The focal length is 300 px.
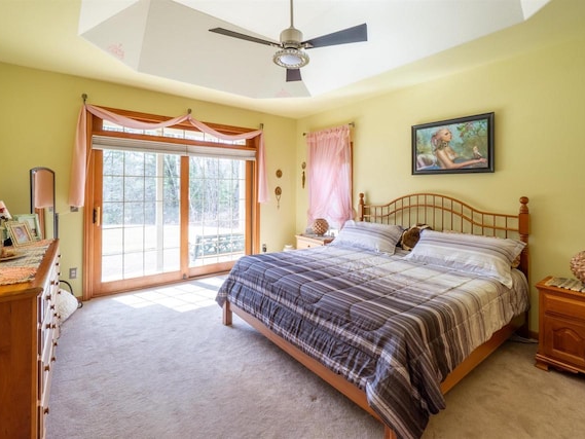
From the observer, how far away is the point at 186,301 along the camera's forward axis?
360cm

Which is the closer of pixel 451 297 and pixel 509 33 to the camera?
pixel 451 297

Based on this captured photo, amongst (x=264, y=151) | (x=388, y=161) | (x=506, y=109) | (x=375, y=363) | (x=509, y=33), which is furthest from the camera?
(x=264, y=151)

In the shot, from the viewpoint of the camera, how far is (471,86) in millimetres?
3028

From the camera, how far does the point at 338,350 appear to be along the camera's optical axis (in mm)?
1731

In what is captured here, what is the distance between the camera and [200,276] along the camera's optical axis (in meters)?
4.54

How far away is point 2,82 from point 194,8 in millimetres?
2164

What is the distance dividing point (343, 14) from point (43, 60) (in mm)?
2946

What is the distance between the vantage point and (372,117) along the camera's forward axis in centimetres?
398

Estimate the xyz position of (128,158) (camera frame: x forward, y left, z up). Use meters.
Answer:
(3.89, 2.08, 0.77)

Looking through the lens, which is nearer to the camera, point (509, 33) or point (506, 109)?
point (509, 33)

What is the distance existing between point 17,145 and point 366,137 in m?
3.96

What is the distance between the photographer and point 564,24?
7.30 ft

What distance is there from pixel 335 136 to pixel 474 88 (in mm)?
1798

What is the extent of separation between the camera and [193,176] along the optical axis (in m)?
4.36

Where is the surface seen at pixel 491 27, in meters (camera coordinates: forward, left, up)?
(2.32, -1.54, 1.49)

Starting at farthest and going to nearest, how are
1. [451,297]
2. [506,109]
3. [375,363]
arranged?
[506,109] > [451,297] > [375,363]

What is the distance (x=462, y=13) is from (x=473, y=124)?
103 cm

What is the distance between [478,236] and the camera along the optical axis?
2.68 m

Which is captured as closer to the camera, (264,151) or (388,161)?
(388,161)

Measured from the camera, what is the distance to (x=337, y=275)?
2.38 m

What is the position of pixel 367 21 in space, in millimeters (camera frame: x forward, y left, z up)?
(2667, -663, 1748)

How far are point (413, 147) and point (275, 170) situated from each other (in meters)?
2.30
